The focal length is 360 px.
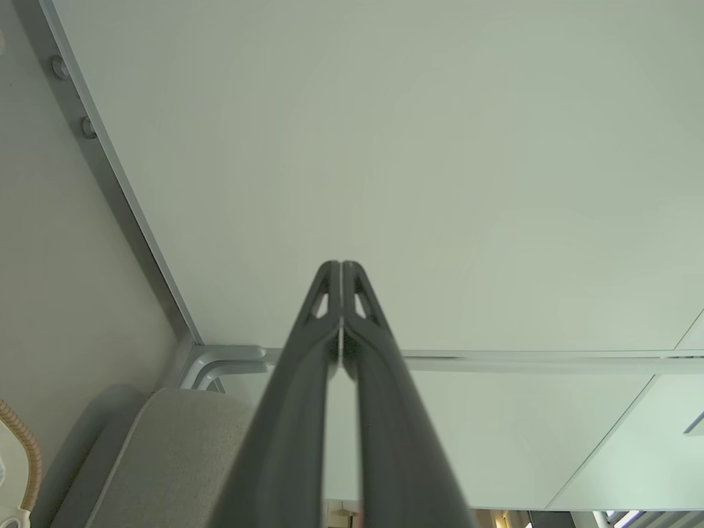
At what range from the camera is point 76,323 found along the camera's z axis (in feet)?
1.90

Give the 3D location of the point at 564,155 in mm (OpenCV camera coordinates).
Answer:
(314, -161, 533)

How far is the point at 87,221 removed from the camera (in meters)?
0.60

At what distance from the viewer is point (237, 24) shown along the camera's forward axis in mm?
446

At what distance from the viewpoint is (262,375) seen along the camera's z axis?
91.1cm

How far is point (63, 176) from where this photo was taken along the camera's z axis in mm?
549

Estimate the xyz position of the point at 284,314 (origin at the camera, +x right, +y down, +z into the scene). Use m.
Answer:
(-0.149, 0.113, 0.791)

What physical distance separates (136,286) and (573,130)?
0.85 m

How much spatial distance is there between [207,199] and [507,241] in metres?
0.53

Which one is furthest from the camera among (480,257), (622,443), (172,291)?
(622,443)

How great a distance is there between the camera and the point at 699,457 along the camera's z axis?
1164mm

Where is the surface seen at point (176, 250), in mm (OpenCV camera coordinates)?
(-349, -27, 689)

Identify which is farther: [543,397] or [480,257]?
[543,397]

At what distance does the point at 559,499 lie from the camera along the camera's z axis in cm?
135.0

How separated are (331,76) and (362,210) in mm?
218

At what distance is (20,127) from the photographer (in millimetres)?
468

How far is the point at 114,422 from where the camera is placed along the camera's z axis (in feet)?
2.05

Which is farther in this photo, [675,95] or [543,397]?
[543,397]

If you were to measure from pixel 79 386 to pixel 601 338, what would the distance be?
3.364ft

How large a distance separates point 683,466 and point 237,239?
5.228 ft

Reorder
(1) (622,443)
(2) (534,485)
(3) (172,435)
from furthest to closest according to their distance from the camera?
(2) (534,485), (1) (622,443), (3) (172,435)

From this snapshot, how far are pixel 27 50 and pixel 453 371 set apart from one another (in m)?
1.02

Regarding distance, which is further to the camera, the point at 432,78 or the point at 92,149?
the point at 92,149
